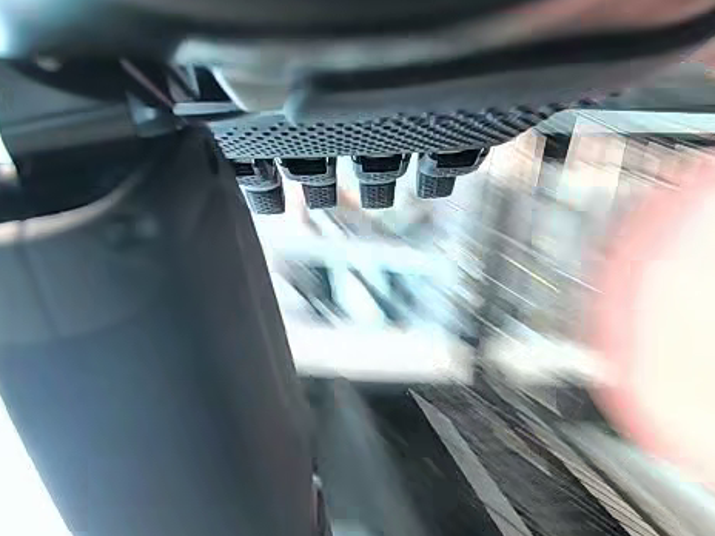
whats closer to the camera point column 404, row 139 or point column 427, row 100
point column 427, row 100
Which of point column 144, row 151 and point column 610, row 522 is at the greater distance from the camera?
point column 610, row 522
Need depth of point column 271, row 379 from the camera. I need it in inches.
2.5
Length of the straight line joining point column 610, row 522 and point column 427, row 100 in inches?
19.7
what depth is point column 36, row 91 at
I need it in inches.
1.9
